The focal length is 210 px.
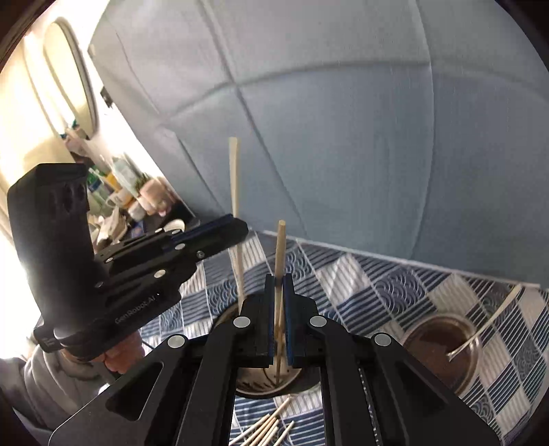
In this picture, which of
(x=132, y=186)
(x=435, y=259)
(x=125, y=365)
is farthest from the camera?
(x=132, y=186)

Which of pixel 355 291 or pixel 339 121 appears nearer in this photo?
pixel 339 121

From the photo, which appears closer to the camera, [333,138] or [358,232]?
[333,138]

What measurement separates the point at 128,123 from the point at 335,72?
1.620 ft

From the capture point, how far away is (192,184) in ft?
1.54

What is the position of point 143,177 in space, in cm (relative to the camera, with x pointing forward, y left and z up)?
(57.8, 42.4, 16.6)

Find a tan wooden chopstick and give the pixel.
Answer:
(280,254)

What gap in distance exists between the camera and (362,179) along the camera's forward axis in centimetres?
23.8

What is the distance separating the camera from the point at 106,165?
64.7cm

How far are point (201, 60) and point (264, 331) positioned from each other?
0.29 m

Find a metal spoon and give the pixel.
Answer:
(480, 329)

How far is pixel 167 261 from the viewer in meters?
0.10

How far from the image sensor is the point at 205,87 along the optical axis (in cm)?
22.6

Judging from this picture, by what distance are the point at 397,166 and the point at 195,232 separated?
210mm

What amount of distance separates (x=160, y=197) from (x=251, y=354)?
1.974 feet

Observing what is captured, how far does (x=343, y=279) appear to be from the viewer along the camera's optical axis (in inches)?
13.74

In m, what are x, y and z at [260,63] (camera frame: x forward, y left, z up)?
(0.174, 0.014, 0.174)

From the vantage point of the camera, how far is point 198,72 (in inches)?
8.22

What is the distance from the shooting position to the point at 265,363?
0.07m
